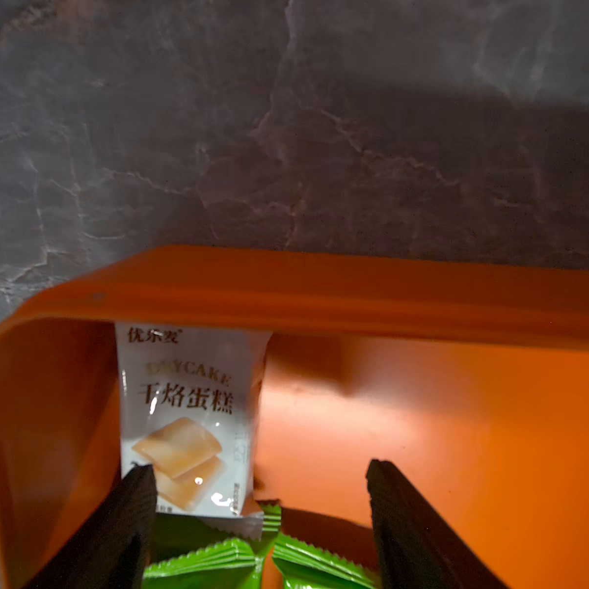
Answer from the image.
Q: If you counted objects on each side of the photo's vertical midline, which side's count, right or left, would leave out the white packet at x=189, y=371?
A. right B. left
A: A.
Q: If the white packet at x=189, y=371 and the green packet at x=310, y=567 were packed into a tray keeping their left-to-right order from the photo, which end would the green packet at x=310, y=567 go in, right or left?
A. right B. left
A: A.
